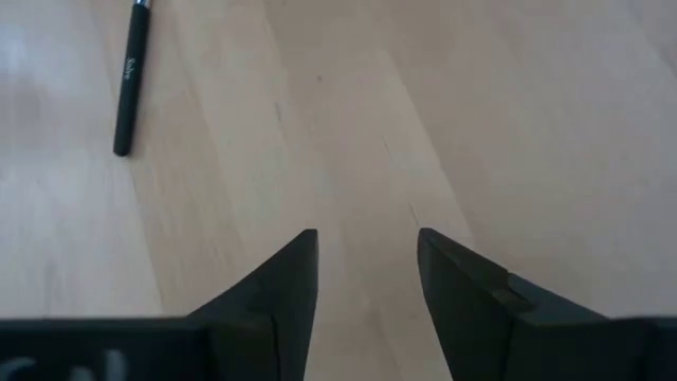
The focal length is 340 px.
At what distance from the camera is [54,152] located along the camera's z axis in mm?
191

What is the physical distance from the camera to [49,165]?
0.191 m

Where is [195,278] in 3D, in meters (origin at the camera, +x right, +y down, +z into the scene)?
(-0.068, 0.042, 0.163)

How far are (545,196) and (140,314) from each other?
192 millimetres

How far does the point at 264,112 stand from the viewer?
171 mm

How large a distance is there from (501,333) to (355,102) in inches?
4.86

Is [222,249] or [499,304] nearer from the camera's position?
[499,304]

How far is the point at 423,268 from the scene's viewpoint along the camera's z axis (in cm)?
9.9

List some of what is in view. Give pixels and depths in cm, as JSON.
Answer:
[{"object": "brush", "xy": [130, 78], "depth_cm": 18.3}]

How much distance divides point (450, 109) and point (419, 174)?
3.3 cm

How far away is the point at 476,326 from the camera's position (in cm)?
7.1

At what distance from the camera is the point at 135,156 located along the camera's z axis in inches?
7.12

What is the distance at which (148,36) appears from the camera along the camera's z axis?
7.57 inches

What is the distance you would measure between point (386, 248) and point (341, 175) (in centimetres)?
3.9

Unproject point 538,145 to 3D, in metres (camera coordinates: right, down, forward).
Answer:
(0.085, -0.019, 0.145)

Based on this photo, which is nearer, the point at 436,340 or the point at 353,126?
the point at 436,340

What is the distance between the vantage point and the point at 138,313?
16.6 cm

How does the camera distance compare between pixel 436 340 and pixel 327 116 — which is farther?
pixel 327 116
